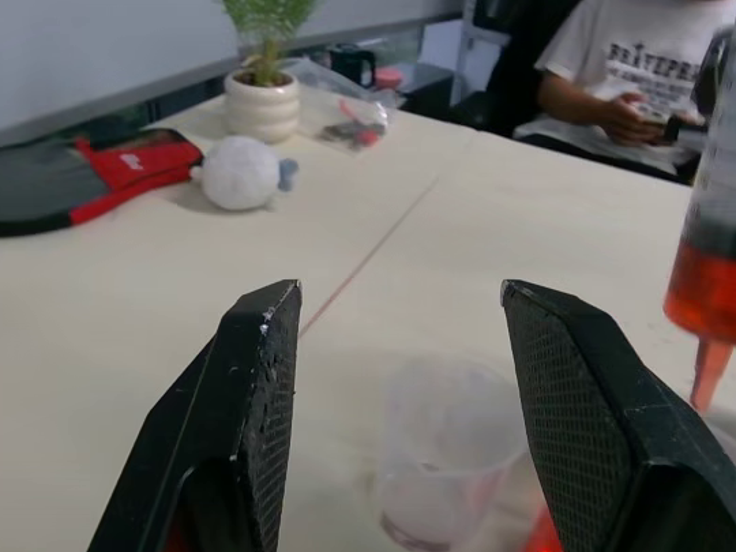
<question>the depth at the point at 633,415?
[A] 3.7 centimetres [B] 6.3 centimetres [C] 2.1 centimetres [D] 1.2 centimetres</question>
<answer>B</answer>
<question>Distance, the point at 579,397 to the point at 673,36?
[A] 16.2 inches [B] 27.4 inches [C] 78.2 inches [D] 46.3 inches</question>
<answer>D</answer>
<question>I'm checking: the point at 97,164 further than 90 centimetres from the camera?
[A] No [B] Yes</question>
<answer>A</answer>
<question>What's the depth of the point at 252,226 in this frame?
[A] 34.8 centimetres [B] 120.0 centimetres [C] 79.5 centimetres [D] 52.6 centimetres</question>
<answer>D</answer>
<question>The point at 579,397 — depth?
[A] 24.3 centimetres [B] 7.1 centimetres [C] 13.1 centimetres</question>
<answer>B</answer>
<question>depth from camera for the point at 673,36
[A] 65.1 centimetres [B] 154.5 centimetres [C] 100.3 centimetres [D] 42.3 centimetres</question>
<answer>C</answer>
